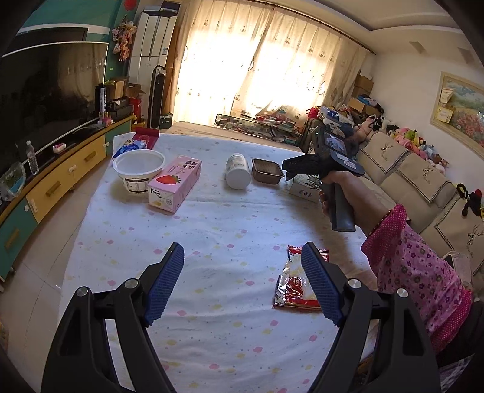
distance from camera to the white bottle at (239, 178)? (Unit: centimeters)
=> 35.3 centimeters or so.
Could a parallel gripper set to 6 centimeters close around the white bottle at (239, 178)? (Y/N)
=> Y
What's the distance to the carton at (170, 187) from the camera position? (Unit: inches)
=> It's roughly 10.2 inches from the lens.
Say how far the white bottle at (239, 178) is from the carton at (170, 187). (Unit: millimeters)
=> I'd say 139 millimeters.
